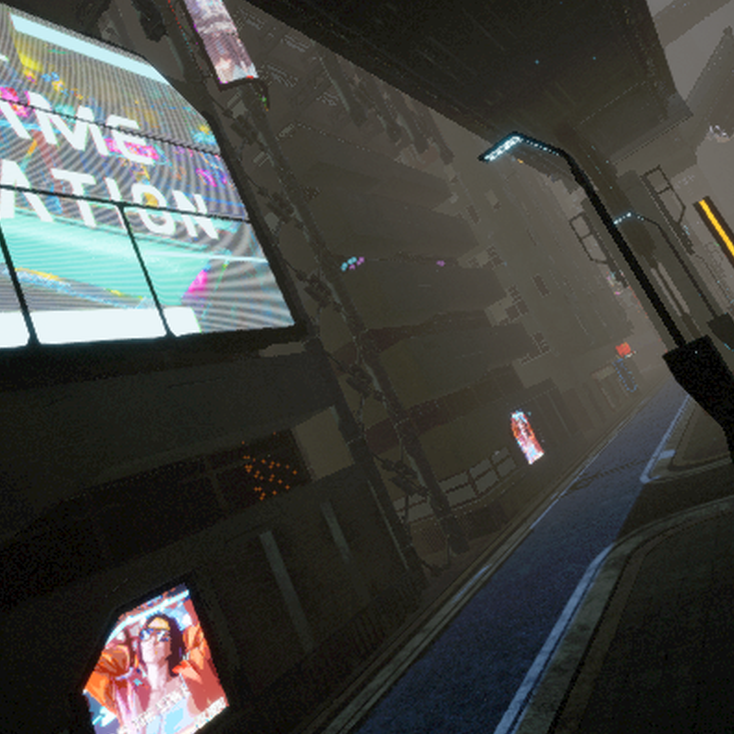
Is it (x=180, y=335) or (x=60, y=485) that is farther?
(x=180, y=335)

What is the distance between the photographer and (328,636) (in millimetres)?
11434

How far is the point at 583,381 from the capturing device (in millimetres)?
35180

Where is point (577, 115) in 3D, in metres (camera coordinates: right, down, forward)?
(7.21, -8.71, 20.02)

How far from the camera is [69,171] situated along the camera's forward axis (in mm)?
11086

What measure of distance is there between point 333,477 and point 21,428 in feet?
22.1

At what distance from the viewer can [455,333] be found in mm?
22515

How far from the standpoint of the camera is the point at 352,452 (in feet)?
52.4

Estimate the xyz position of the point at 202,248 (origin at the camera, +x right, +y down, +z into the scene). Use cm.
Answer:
(-374, -271, 1309)

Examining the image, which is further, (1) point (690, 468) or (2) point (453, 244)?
(2) point (453, 244)

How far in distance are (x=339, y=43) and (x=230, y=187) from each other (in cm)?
453

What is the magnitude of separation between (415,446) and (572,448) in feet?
37.0

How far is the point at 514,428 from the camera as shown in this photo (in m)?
22.7

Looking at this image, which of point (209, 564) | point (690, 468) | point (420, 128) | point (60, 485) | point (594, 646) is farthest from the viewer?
point (420, 128)

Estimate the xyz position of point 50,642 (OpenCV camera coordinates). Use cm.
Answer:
(-415, 357, 788)

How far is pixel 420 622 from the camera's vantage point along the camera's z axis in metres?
12.8

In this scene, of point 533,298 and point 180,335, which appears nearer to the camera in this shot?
point 180,335

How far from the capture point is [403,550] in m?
15.4

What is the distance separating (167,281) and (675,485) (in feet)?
40.7

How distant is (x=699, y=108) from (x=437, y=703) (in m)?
44.4

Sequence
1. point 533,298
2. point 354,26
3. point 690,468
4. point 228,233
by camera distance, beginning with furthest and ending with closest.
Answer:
point 533,298 > point 690,468 > point 228,233 > point 354,26

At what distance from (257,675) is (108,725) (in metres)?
2.55

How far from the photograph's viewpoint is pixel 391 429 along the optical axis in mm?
20467
